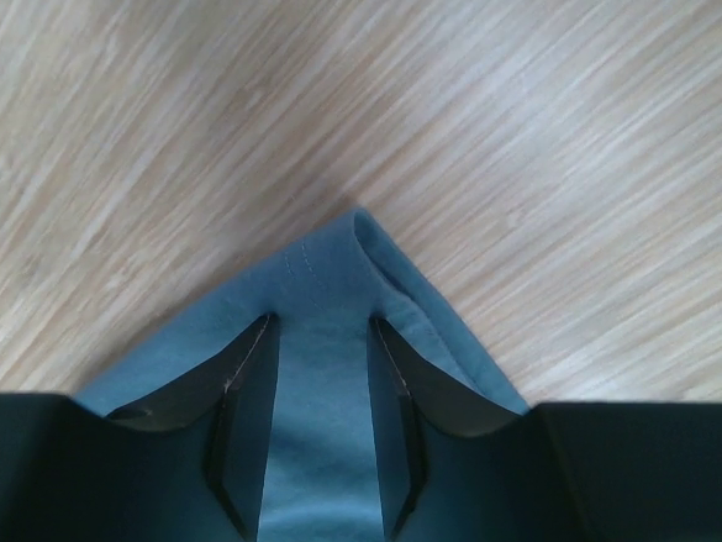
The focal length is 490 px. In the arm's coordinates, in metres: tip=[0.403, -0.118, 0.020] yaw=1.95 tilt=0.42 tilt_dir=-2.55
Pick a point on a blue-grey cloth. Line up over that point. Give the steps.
Blue-grey cloth: pixel (344, 274)
Going straight down, the gripper lands at: (320, 325)
Offset right in the picture ~ 0.007 m
Offset up in the picture ~ 0.019 m
Picture right, in the arm's axes = (cos(yaw), sin(yaw)) = (cos(1.95), sin(1.95)) = (-0.370, 0.929)
Picture up, in the arm's axes = (-sin(yaw), cos(yaw)) = (-0.929, -0.370)
Move = offset right * picture right + offset up * picture up = 0.007 * (-0.370, 0.929) + 0.019 * (-0.929, -0.370) = (-0.020, -0.001) m
Goal = tip + move = (0.403, -0.118) + (-0.020, -0.001) = (0.383, -0.119) m
Length of the move = sqrt((-0.020)**2 + (-0.001)**2) = 0.02002 m
Lined up before moving (within 0.02 m)? 0.02002 >= 0.02, so no
